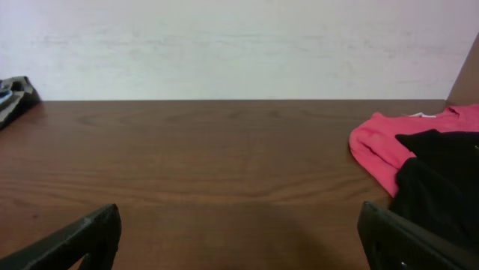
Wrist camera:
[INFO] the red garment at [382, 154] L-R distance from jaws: 24 centimetres to the right
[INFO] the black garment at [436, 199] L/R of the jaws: right
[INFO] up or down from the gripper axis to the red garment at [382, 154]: down
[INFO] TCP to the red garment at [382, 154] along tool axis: 28 centimetres
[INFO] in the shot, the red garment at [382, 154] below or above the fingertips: above
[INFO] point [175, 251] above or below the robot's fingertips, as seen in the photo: below
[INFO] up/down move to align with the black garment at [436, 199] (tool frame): 13 centimetres down
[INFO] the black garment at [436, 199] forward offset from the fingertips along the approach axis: 18 centimetres
